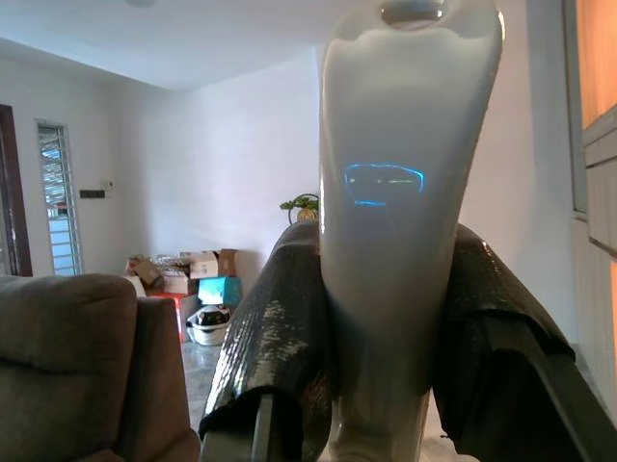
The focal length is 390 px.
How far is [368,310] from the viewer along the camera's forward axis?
62 mm

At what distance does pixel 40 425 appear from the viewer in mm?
866

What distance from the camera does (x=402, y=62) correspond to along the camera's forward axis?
63 mm

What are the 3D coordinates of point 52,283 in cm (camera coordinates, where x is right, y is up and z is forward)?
(-62.4, -14.0, 95.2)

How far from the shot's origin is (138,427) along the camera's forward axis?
0.942m

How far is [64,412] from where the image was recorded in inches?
34.17

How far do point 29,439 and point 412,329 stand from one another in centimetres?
111.5

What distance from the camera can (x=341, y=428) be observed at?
7.5 cm

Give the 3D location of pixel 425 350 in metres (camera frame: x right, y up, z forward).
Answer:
(0.020, -0.021, 0.066)

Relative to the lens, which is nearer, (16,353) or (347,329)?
(347,329)

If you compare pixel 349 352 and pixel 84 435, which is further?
pixel 84 435

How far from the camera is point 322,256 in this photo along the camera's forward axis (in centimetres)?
6.5

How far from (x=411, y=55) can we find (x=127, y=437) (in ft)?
3.649

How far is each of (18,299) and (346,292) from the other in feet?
3.869

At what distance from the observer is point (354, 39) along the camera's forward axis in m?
0.065
